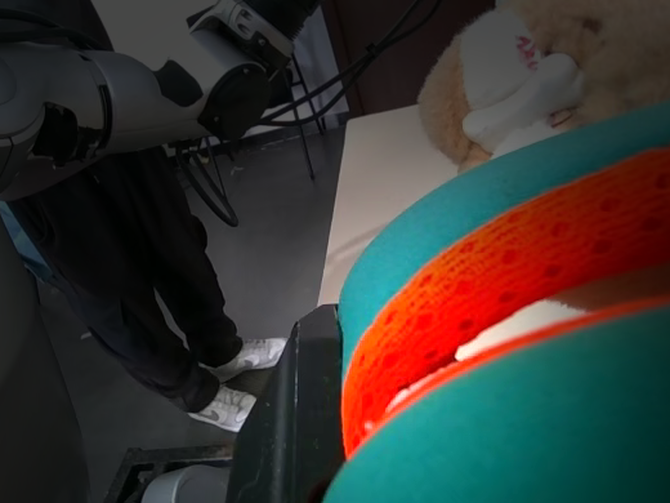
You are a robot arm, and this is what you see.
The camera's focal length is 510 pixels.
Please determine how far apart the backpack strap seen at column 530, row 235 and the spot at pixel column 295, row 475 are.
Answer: ~4.2 centimeters
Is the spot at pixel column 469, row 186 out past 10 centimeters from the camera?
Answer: No
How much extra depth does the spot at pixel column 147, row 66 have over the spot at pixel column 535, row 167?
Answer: ~28.3 centimeters
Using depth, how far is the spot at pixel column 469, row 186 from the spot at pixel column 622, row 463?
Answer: ~3.8 centimeters
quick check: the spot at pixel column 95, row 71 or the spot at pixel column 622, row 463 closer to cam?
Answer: The spot at pixel column 622, row 463
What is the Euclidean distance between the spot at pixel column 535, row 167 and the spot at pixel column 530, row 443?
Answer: ~3.4 centimeters
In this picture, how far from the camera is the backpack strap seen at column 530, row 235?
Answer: ~6.3 centimeters
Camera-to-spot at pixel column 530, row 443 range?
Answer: ~5.1 centimeters
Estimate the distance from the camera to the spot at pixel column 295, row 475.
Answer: ~6.4 centimeters
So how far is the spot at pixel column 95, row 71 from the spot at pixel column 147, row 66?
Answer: ~4.3 centimeters
